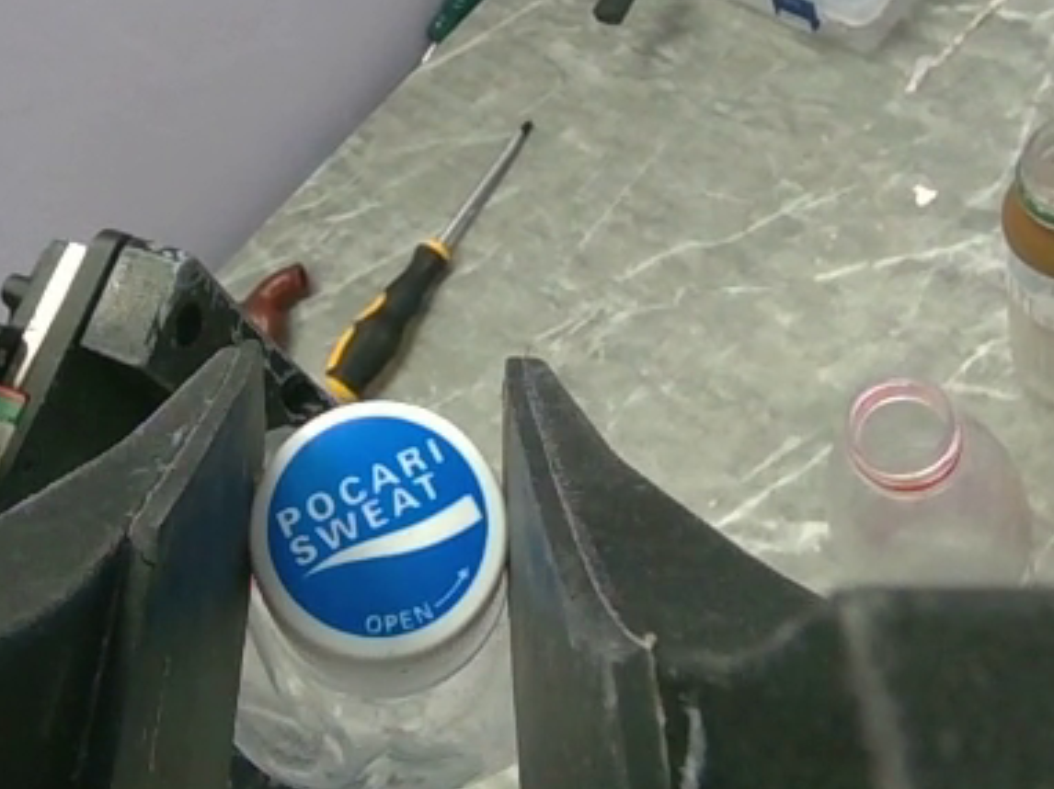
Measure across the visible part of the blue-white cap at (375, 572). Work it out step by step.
True size: about 3.2 cm
Edge pixels: (368, 690), (387, 401)
Apparent size = sqrt((387 - 368)^2 + (690 - 401)^2) = 290 px
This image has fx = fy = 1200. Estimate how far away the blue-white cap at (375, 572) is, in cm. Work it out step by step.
Distance from the camera = focal length * true size / apparent size = 1200 * 3.2 / 290 = 13.2 cm
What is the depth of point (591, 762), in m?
0.065
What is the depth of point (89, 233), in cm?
73.7
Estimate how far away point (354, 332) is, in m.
0.677
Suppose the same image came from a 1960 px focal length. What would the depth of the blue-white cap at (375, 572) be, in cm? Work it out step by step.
Distance from the camera = focal length * true size / apparent size = 1960 * 3.2 / 290 = 21.6 cm
